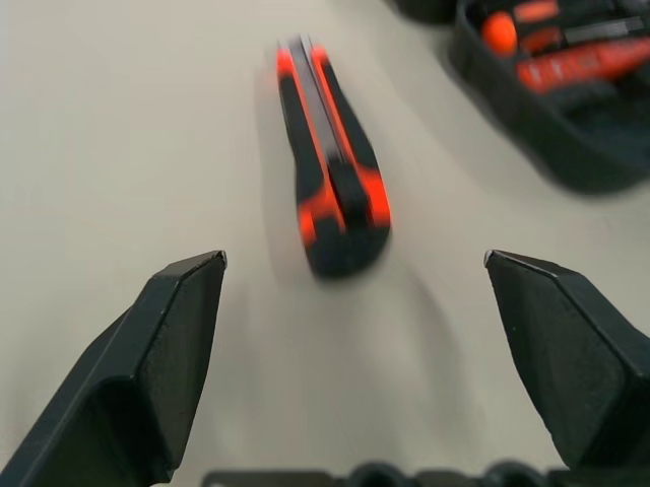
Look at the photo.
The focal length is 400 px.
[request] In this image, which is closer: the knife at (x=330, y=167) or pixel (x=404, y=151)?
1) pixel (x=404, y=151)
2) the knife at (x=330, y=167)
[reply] 2)
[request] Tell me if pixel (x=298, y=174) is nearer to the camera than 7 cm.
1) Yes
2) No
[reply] 2)
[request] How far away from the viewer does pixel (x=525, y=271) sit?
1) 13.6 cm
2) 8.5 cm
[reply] 2)
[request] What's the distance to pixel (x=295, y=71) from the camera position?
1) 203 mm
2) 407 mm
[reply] 1)
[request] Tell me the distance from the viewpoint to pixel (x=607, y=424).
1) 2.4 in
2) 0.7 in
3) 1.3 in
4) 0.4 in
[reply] 1)
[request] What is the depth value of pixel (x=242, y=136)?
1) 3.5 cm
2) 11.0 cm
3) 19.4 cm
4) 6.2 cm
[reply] 3)
